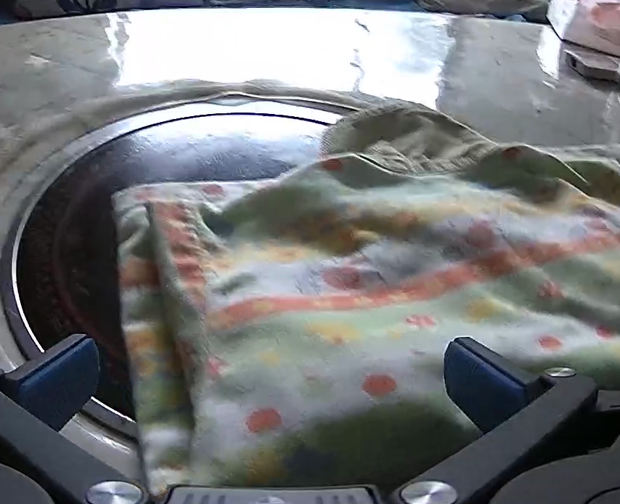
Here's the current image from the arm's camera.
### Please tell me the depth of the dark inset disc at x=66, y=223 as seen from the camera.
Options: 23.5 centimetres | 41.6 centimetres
23.5 centimetres

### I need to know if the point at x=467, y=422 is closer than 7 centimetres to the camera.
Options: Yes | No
No

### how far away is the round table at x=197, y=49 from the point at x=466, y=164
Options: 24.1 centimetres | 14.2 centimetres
24.1 centimetres

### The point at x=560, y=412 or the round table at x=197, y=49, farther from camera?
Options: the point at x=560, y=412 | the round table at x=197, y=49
the round table at x=197, y=49

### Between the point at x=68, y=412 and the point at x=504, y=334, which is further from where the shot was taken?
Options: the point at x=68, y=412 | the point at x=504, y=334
the point at x=504, y=334

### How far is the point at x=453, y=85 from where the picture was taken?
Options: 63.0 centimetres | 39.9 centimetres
39.9 centimetres

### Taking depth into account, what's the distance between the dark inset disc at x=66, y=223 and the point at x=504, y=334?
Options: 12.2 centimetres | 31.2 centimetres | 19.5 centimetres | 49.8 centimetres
19.5 centimetres

